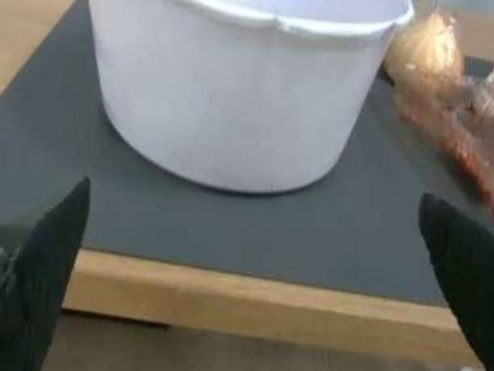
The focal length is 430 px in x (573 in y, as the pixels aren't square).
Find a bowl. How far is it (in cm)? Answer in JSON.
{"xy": [237, 63], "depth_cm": 23.0}
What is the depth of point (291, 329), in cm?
23.6
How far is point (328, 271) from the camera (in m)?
0.25
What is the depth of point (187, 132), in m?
0.26
